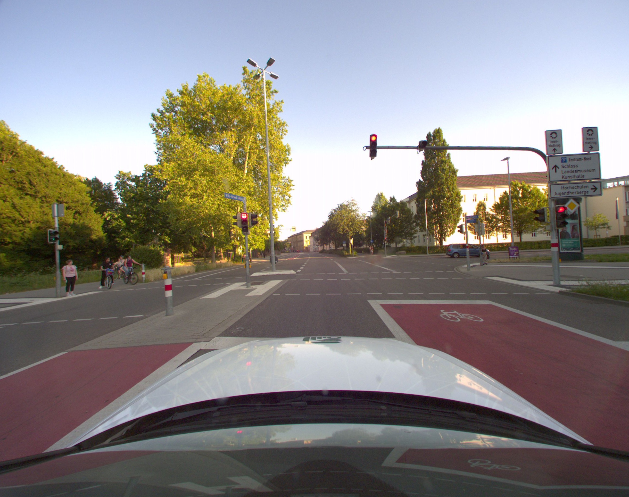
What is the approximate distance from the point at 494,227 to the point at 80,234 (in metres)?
58.3

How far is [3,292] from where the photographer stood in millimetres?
12701

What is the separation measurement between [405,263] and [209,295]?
17337mm

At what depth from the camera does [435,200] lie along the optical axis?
38884 mm

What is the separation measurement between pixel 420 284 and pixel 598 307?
4964 mm

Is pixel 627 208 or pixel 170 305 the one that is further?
pixel 627 208

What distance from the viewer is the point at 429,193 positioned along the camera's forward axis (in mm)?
40312

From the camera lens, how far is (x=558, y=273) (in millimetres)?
11344

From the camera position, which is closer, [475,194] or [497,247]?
[497,247]

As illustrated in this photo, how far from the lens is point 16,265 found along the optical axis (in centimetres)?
2385

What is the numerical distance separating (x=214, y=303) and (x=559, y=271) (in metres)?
16.0

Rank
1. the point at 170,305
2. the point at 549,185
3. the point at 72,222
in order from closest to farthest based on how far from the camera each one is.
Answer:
the point at 170,305 < the point at 549,185 < the point at 72,222

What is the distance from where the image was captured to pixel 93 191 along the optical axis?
44187 millimetres

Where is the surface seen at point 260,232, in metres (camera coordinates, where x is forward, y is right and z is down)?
(38.57, -9.61, -2.36)

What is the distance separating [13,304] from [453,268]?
23.6 meters

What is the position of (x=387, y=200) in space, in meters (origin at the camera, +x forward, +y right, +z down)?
(54.10, 15.70, -10.64)

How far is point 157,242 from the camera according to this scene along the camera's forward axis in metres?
35.5

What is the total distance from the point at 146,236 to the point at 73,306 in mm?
39086

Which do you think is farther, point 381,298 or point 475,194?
point 475,194

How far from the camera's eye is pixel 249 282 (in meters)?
12.0

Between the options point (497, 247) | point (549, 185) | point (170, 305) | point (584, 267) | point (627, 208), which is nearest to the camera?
point (170, 305)

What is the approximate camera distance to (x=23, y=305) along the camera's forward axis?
9.58 metres

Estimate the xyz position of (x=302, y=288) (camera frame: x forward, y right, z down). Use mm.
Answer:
(9375, -672, 1615)
